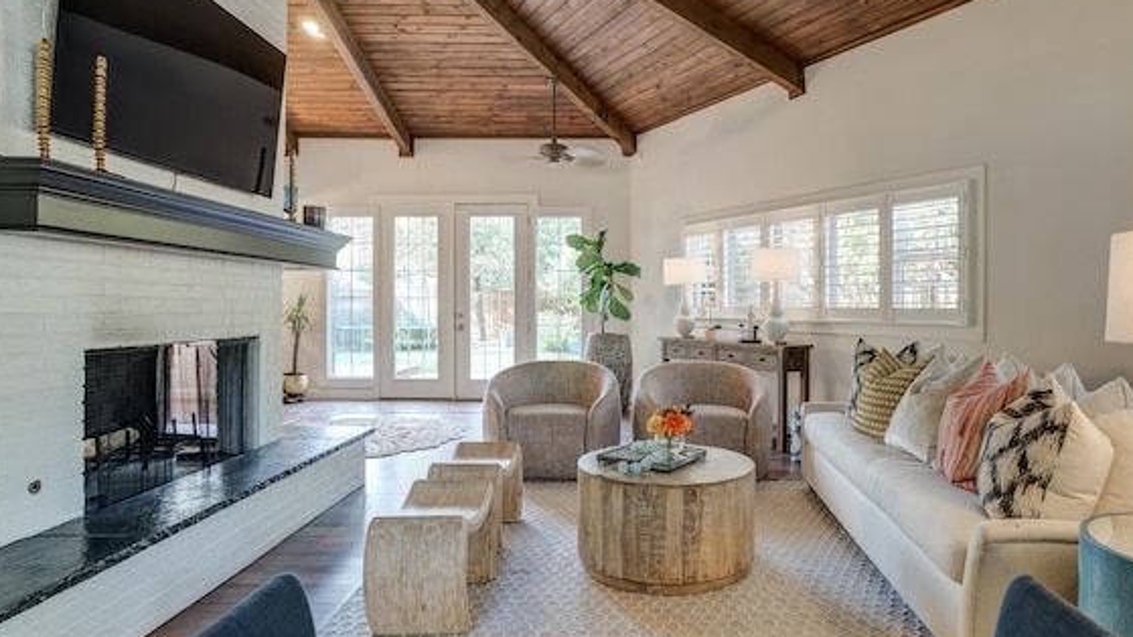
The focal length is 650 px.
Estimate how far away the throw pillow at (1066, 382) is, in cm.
271.1
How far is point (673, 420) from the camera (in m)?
2.911
